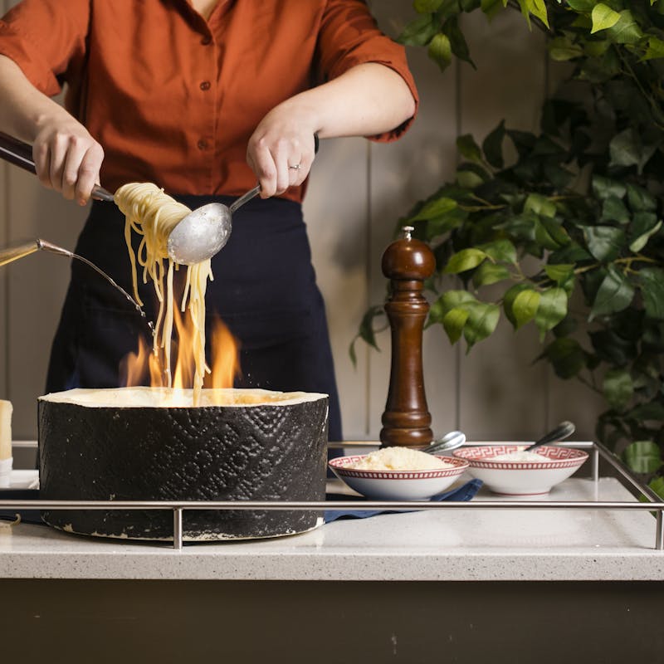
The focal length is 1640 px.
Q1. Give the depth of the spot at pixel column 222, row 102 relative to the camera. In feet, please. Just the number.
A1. 7.7

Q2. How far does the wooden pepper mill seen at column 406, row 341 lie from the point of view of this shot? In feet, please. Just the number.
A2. 6.9

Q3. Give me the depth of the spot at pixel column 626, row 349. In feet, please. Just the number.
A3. 8.5

